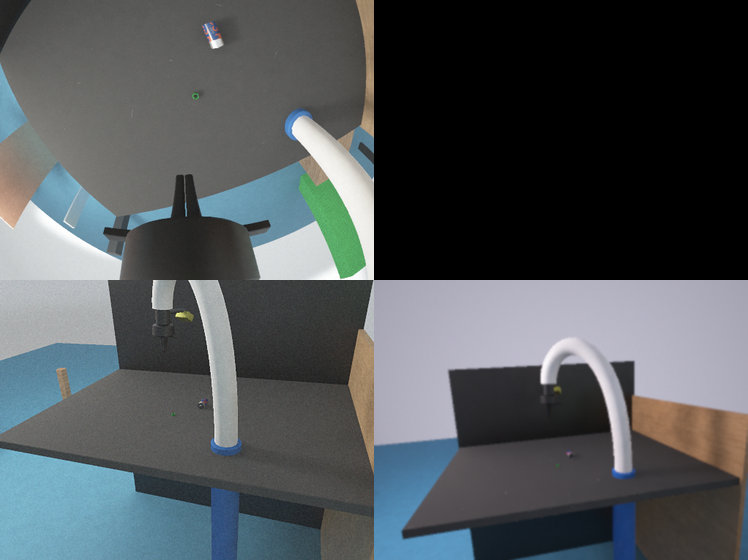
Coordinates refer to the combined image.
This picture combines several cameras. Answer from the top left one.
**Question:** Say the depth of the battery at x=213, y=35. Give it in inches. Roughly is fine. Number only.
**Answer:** 9

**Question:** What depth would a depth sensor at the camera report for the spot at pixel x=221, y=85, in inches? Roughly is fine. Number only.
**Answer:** 12

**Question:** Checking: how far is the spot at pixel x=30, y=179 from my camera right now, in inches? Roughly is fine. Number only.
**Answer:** 38

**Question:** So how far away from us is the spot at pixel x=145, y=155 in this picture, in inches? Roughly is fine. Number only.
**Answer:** 16

